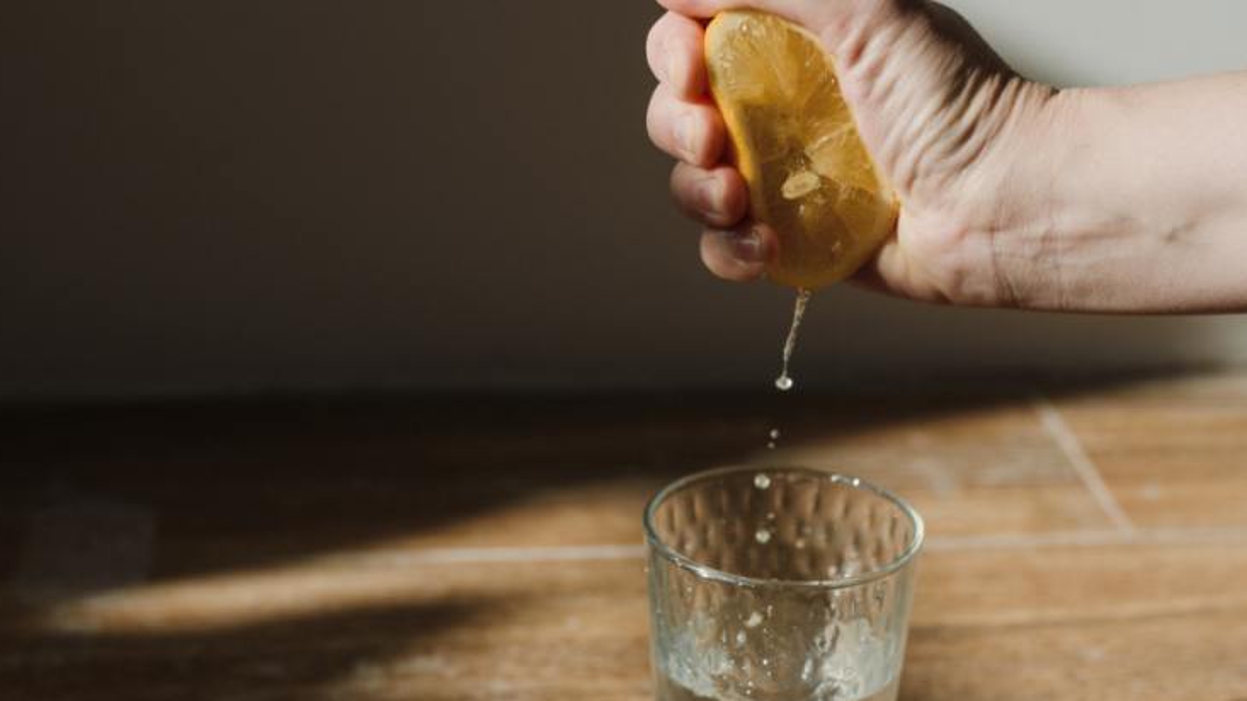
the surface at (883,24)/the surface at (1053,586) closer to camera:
the surface at (883,24)
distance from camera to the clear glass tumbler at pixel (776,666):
54.8 centimeters
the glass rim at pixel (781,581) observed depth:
56.0 centimeters
